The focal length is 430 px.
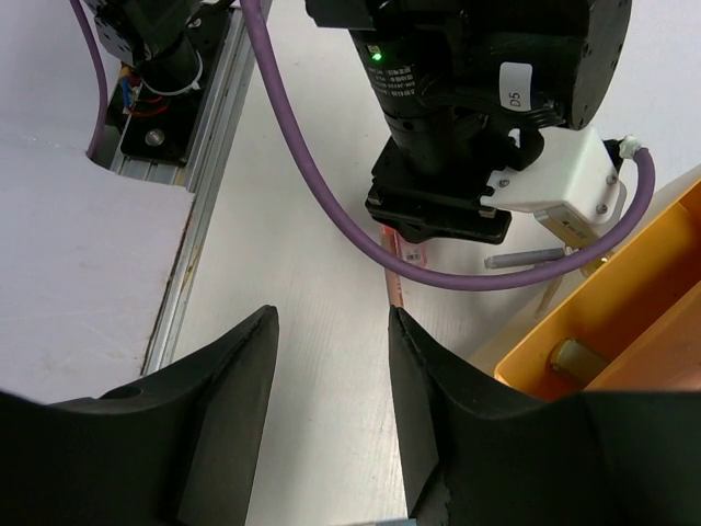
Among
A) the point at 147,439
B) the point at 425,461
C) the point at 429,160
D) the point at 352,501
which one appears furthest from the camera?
the point at 352,501

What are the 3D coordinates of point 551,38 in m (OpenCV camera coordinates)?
(0.076, -0.087, 0.161)

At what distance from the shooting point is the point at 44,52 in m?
0.486

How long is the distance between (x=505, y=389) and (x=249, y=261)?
36.1 cm

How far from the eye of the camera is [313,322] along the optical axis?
39.9 cm

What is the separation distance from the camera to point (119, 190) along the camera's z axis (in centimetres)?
43.8

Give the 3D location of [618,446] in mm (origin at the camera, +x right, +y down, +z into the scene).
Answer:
(20, 13, 31)

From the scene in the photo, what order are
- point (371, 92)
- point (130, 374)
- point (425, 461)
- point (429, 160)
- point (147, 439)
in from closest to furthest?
1. point (147, 439)
2. point (425, 461)
3. point (429, 160)
4. point (130, 374)
5. point (371, 92)

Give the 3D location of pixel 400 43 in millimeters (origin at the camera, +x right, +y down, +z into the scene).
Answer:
(23, -103, 195)

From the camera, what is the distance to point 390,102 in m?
0.229

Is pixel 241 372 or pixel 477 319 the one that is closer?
pixel 241 372

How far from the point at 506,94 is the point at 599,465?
182 mm

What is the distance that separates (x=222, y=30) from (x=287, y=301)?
1.065 feet

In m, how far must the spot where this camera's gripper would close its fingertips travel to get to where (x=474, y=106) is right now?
0.125

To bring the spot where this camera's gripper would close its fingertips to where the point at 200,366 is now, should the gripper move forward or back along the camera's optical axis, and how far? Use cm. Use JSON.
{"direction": "back", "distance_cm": 5.8}

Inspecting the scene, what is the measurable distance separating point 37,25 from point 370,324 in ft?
1.704

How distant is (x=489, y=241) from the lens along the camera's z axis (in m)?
0.276

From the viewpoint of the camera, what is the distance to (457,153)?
258mm

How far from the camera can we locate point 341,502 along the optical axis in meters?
0.358

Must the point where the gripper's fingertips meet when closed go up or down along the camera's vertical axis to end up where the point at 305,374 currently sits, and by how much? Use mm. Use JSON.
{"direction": "down", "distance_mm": 78}

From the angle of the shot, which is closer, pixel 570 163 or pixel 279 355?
pixel 570 163

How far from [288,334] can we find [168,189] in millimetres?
197

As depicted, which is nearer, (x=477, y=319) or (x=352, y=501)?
(x=352, y=501)

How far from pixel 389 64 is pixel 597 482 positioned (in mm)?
209

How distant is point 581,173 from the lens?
8.76 inches

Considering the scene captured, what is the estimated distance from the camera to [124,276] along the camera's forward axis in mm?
413

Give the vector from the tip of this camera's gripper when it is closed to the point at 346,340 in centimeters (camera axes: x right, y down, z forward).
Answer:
(0.2, 4.8, 24.5)
